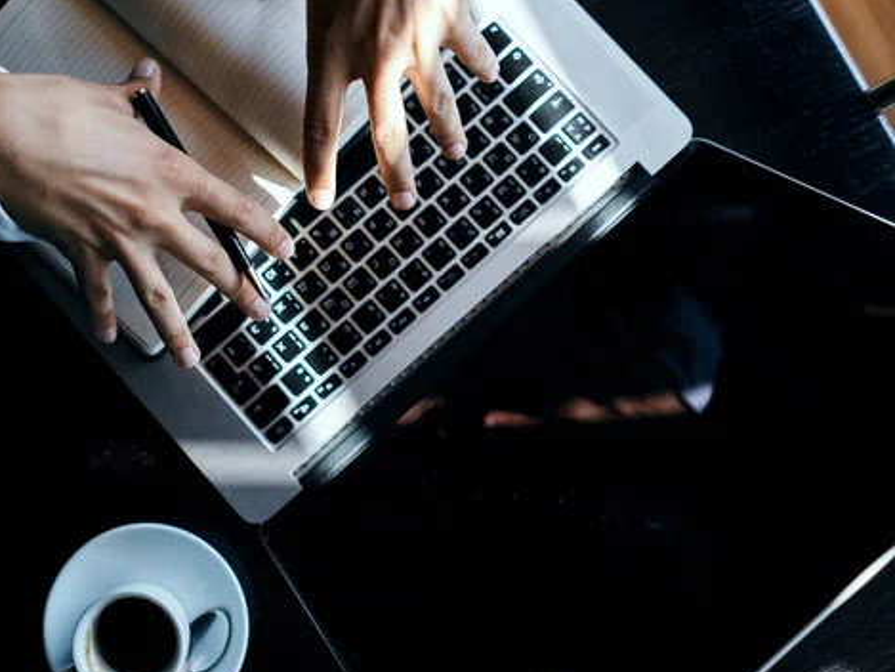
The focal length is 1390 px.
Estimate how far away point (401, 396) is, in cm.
85.7
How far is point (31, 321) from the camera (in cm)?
90.7
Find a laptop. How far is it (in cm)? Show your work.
Pixel: (416, 256)
Endpoints: (193, 457), (617, 50)
Span in the image = √((617 − 193)² + (457 − 50)²) = 588 px
Real span ≈ 35.6 cm
Distance from the camera = focal length × real span ÷ span in the image = 1390 × 35.6 ÷ 588 = 84.2 cm
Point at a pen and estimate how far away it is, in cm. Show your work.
Pixel: (172, 140)
Endpoints: (138, 92), (266, 298)
Span in the image = √((266 − 138)² + (298 − 92)²) = 243 px
Real span ≈ 13.8 cm
Distance from the camera = focal length × real span ÷ span in the image = 1390 × 13.8 ÷ 243 = 78.9 cm
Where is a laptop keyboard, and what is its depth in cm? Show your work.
Pixel: (392, 245)
Endpoints: (228, 398), (563, 88)
Span in the image = √((563 − 228)² + (398 − 88)²) = 456 px
Real span ≈ 27.6 cm
Distance from the camera = focal length × real span ÷ span in the image = 1390 × 27.6 ÷ 456 = 84.1 cm
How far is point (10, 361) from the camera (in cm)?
90.9
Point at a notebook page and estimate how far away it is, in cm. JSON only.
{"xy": [111, 56], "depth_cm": 82.9}
